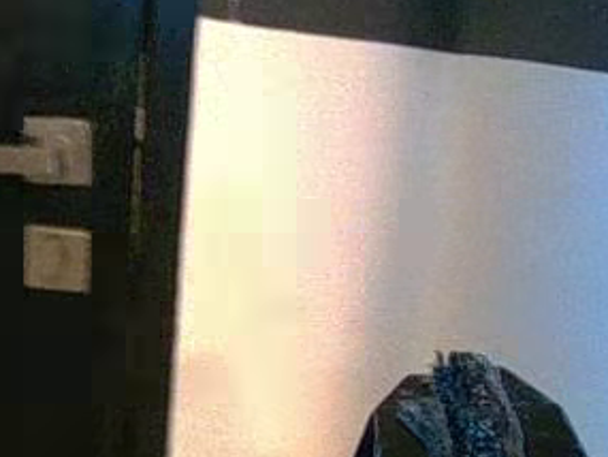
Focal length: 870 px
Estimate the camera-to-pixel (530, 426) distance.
around 0.089 meters
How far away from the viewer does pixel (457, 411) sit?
around 0.090 meters
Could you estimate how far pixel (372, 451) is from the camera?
around 0.087 meters
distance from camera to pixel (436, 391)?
around 0.093 meters
